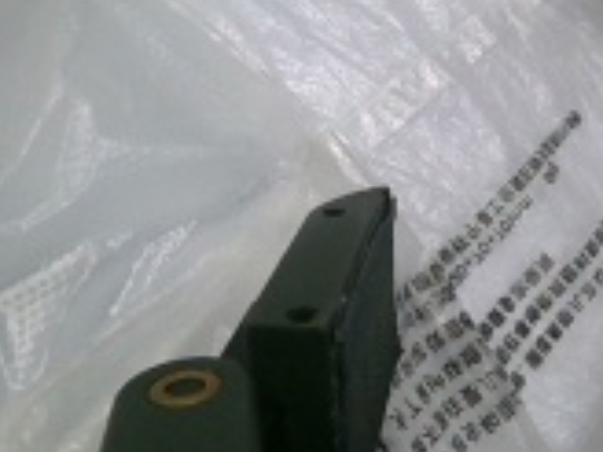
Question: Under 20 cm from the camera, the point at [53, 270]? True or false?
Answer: True

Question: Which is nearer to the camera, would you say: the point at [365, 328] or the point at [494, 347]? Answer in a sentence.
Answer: Comparing how far the point at [365, 328] and the point at [494, 347] are from the camera, the nearer is the point at [365, 328].

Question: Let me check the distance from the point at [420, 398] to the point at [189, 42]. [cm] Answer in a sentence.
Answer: A straight line from the point at [420, 398] to the point at [189, 42] would be 7.6 cm long.

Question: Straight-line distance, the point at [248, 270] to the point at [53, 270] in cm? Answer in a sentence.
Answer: The distance from the point at [248, 270] to the point at [53, 270] is 2.9 cm.

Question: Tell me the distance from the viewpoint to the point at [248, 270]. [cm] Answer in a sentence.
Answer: In camera coordinates, the point at [248, 270] has a depth of 13.7 cm.

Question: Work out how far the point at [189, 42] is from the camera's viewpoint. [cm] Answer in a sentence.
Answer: The estimated depth of the point at [189, 42] from the camera is 15.1 cm.

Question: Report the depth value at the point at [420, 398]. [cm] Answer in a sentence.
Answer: The image puts the point at [420, 398] at a depth of 13.4 cm.

